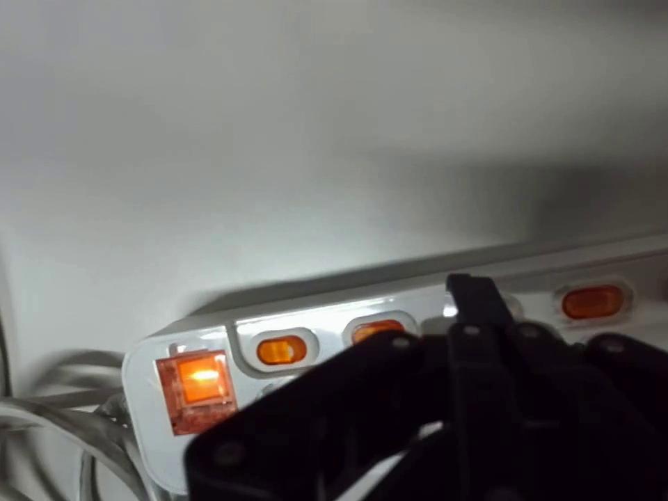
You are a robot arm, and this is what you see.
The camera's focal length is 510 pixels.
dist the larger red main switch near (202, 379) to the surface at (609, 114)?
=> I'd say 202 millimetres.
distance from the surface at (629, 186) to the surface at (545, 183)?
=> They're about 34 millimetres apart.
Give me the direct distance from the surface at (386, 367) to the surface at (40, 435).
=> Close to 252 millimetres.
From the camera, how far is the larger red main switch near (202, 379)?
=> Approximately 220 millimetres.
